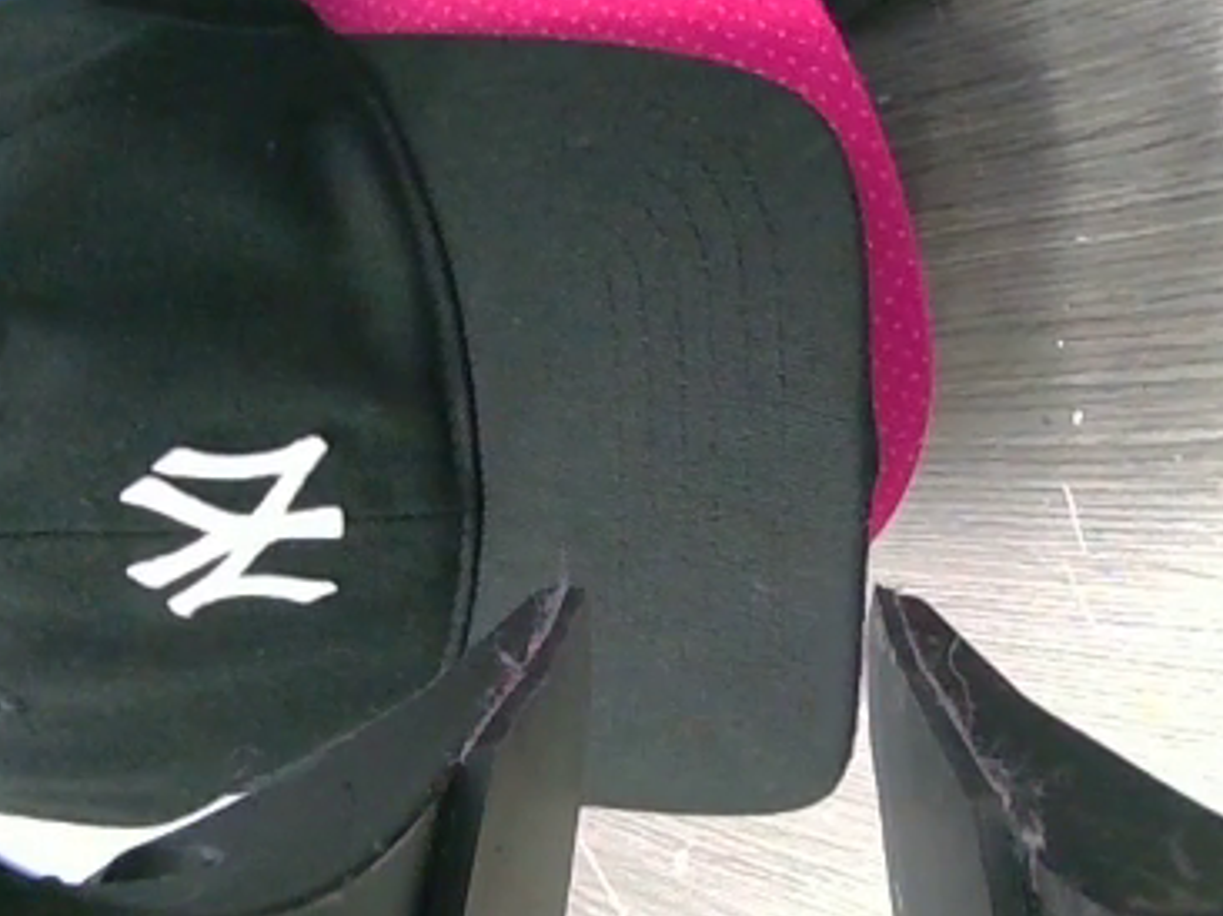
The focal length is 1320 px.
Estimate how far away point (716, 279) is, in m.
0.217
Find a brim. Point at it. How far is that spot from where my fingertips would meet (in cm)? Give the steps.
Where the fingertips would meet: at (724, 621), depth: about 14.9 cm
Brim: at (646, 212), depth: about 22.3 cm
Ahead = object depth - fingertip depth = 22.3 - 14.9 = 7.4 cm
Right of the fingertips: about -1.4 cm
Down from the fingertips: about -6.0 cm
Distance = sqrt(ahead^2 + right^2 + down^2) = sqrt(7.4^2 + (-1.4)^2 + (-6.0)^2) = 9.6 cm
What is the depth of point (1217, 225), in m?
0.264
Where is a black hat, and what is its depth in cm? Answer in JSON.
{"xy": [208, 346], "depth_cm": 21.8}
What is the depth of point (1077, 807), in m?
0.085
